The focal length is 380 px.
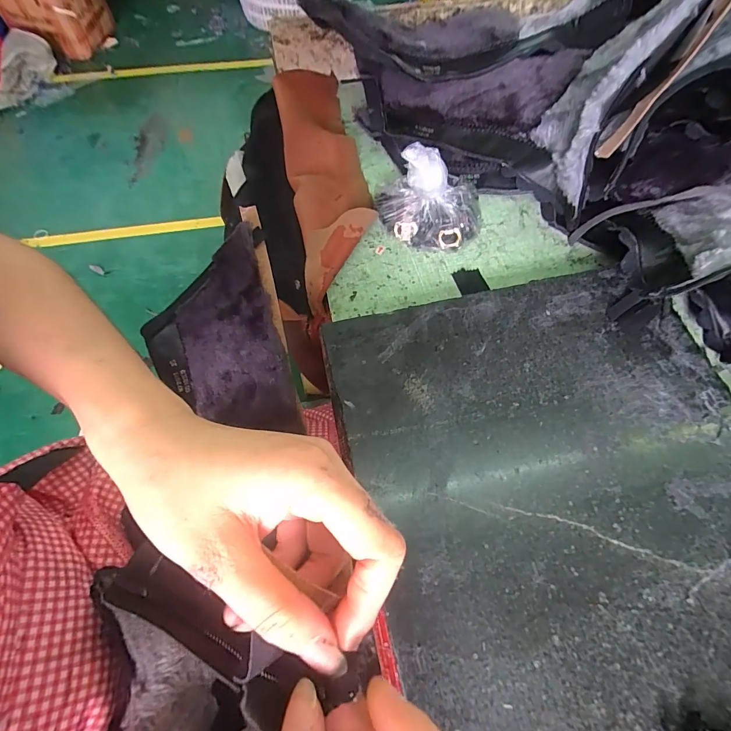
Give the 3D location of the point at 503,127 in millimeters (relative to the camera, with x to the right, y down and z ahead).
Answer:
(144, -248, 395)

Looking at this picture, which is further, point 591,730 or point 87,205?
point 87,205

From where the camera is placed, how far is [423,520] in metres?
0.254

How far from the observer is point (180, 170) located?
58.52 inches

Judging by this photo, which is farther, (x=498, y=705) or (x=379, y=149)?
(x=379, y=149)

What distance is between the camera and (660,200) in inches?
13.15

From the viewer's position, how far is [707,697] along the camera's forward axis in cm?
21.3

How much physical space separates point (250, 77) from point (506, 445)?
2114 millimetres

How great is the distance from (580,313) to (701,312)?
0.370 ft

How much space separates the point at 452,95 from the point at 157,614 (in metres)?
0.513

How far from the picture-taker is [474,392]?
0.960 ft

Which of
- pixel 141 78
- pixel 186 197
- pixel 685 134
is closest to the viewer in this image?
pixel 685 134

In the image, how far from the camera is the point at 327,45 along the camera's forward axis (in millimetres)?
467

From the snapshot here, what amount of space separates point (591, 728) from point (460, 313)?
272mm

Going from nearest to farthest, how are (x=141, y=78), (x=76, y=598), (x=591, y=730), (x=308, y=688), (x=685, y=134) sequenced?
(x=308, y=688)
(x=591, y=730)
(x=76, y=598)
(x=685, y=134)
(x=141, y=78)

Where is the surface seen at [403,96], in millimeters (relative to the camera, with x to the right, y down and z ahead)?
(42, -304, 429)

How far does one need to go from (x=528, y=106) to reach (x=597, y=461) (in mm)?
351

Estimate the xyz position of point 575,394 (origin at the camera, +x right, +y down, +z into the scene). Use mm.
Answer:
(162, 23, 292)

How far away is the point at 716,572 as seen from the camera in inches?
9.46

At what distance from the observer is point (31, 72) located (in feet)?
5.496

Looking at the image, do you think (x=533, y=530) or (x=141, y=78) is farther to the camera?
(x=141, y=78)

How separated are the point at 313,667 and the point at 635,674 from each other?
205mm

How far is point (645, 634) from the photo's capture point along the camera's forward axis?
0.226m
